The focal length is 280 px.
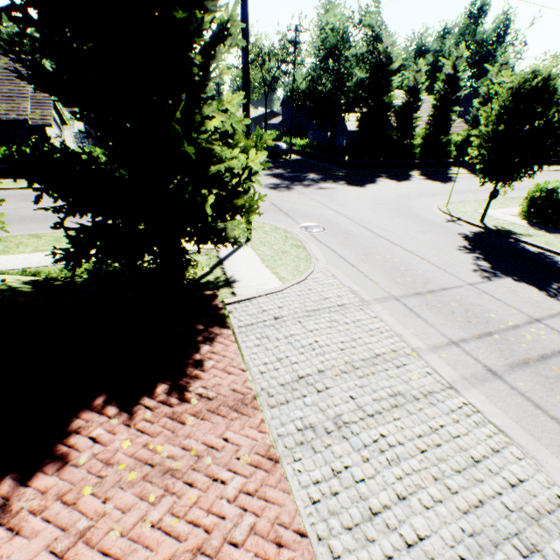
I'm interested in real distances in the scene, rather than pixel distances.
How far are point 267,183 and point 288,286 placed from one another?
1480 cm

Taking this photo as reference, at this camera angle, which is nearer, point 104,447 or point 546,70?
point 104,447

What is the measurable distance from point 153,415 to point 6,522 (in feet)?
5.32

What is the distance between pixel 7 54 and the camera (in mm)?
4535

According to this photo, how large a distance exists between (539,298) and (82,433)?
419 inches

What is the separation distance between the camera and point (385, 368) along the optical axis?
523 cm

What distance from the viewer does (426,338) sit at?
19.9ft

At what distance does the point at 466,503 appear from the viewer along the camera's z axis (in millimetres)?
3385

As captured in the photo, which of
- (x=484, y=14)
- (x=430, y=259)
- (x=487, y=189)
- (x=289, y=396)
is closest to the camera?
(x=289, y=396)

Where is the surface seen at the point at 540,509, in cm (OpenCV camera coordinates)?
(313, 276, 337)

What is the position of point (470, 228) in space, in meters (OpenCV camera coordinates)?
(8.80, -2.37, 12.95)

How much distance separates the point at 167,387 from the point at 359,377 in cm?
328

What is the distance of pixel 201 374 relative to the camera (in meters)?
4.88

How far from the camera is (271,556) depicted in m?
2.92

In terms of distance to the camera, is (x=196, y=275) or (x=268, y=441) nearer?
(x=268, y=441)

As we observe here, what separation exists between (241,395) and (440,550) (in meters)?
3.04

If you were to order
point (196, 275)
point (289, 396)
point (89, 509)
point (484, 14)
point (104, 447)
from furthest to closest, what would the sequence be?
point (484, 14) > point (196, 275) > point (289, 396) > point (104, 447) > point (89, 509)

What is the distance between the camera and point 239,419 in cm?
425

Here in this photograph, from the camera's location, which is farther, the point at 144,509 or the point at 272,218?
the point at 272,218

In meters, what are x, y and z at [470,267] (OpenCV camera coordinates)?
(6.31, -0.42, 9.29)

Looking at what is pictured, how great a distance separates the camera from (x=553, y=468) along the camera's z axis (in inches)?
150

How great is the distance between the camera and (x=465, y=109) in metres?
56.0

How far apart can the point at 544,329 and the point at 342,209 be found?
10.2 meters
